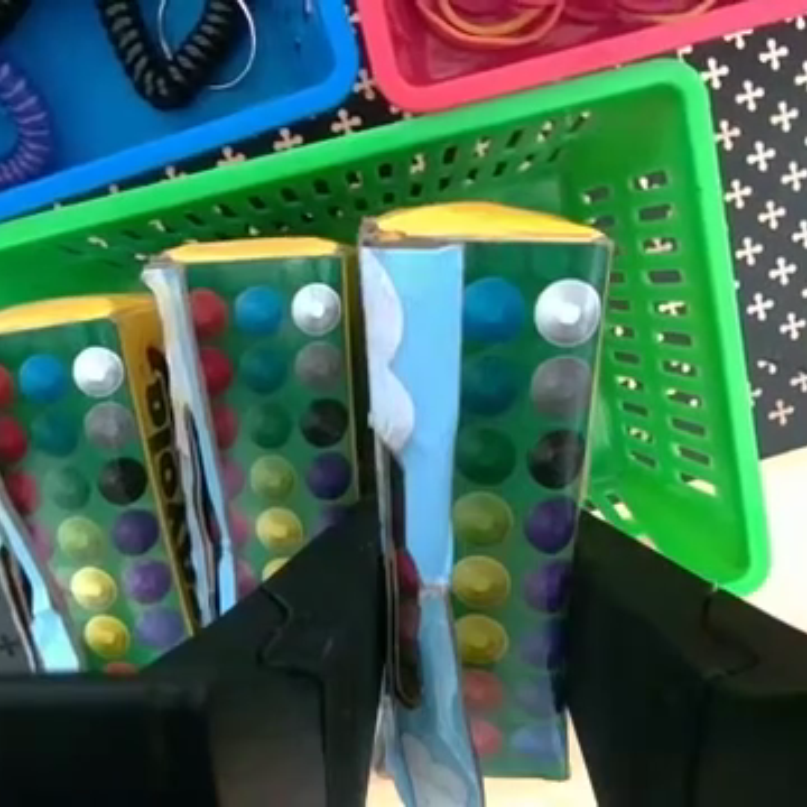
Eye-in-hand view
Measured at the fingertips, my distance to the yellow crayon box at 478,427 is 4 centimeters.
